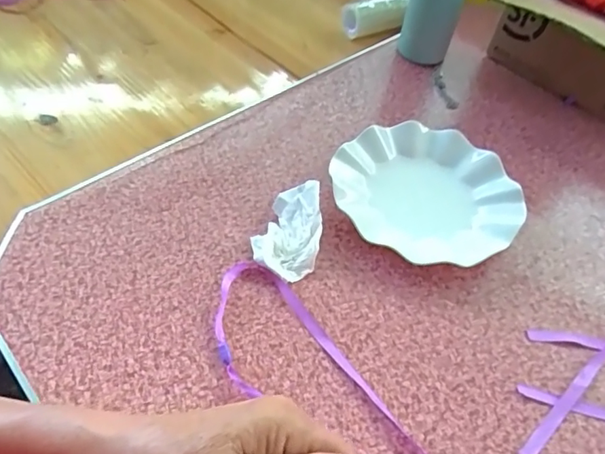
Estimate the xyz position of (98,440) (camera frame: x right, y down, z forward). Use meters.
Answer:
(-0.102, 0.107, 0.251)

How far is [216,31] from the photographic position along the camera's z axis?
2.342 feet

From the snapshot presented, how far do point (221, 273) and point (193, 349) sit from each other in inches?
2.89

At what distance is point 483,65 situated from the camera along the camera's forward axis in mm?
687

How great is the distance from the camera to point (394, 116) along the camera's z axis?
23.65 inches

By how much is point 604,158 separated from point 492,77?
175 mm

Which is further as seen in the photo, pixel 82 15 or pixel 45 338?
pixel 82 15

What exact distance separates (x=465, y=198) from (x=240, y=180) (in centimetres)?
23.0

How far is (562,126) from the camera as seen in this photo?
0.616m

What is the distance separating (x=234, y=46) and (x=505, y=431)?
0.571 metres

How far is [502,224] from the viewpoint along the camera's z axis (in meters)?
0.485

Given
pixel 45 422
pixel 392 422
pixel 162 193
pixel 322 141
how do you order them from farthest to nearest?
pixel 322 141 → pixel 162 193 → pixel 392 422 → pixel 45 422

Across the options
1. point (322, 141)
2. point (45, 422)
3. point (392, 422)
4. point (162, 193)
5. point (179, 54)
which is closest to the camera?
point (45, 422)

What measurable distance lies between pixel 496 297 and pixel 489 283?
14 mm

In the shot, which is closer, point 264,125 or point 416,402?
point 416,402

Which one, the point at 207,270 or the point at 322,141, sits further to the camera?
the point at 322,141

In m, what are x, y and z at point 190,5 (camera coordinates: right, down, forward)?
(-0.171, -0.337, 0.770)

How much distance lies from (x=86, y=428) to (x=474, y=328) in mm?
314

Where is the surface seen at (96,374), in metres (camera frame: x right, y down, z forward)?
(-0.155, 0.111, 0.379)

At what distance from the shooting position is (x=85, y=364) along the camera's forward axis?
0.383 meters

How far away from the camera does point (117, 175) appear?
508 mm

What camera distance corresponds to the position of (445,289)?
459 millimetres

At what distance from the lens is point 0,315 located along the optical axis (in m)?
0.399
